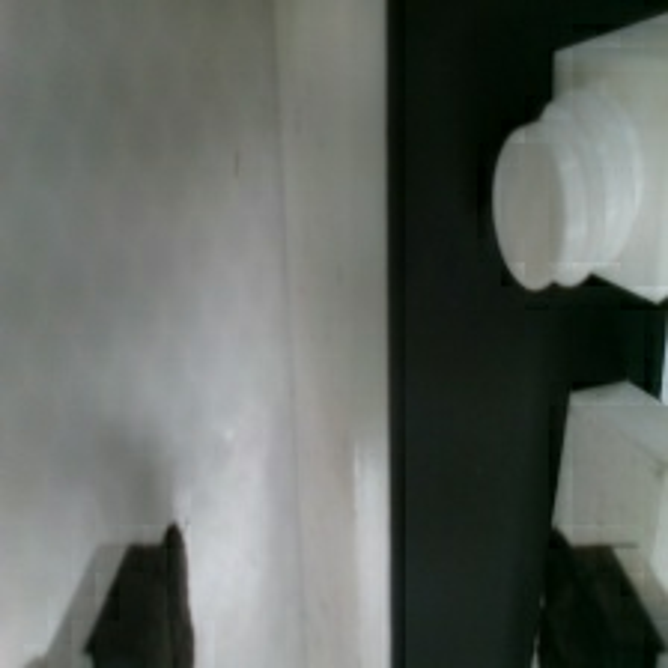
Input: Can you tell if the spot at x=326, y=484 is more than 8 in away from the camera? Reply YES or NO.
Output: NO.
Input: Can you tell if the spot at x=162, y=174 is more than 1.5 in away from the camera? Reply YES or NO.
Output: YES.
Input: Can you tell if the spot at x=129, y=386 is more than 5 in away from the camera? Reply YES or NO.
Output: NO.
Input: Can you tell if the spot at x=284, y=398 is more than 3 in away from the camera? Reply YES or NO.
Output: YES.
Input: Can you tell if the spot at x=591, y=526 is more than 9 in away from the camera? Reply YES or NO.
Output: NO.
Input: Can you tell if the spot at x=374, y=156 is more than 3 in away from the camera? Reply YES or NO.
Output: YES.
